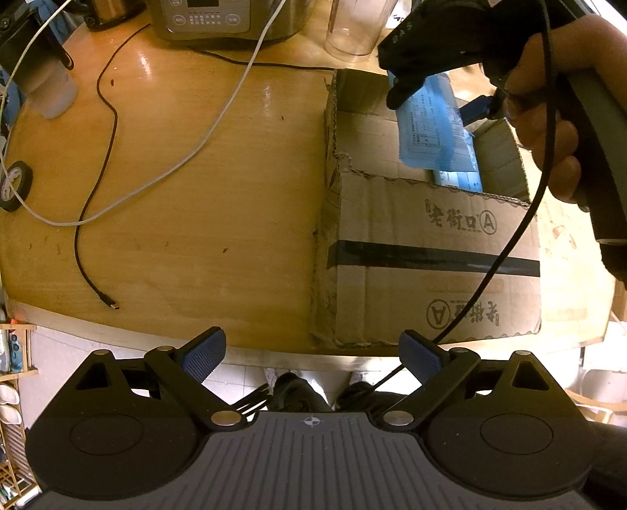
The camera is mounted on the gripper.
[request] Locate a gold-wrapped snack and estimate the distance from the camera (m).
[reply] No gold-wrapped snack in view, so I can't say.
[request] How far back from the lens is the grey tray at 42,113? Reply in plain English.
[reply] No grey tray in view, so I can't say.
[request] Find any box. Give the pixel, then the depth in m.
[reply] 431,251, 0.215 m
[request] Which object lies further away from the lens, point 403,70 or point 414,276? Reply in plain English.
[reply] Looks like point 414,276.
